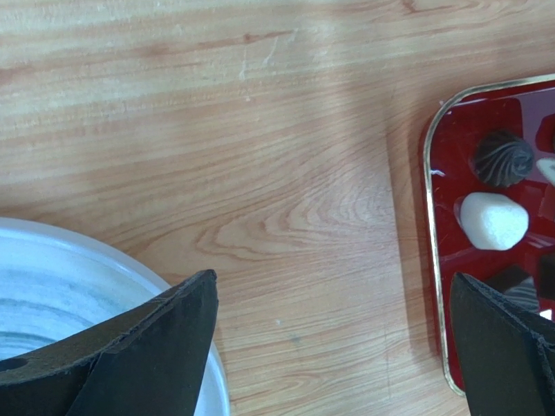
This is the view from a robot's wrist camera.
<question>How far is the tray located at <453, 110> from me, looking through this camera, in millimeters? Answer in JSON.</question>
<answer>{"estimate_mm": 216}</answer>
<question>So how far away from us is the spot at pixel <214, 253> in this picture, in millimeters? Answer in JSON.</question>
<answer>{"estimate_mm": 210}</answer>
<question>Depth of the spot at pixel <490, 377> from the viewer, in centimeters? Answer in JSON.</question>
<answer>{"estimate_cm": 10.1}</answer>
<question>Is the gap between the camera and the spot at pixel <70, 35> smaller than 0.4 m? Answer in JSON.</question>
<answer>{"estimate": true}</answer>
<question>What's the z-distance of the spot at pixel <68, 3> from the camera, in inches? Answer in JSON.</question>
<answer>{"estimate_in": 7.1}</answer>
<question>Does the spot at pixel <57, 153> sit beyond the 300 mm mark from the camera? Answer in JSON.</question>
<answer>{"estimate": false}</answer>
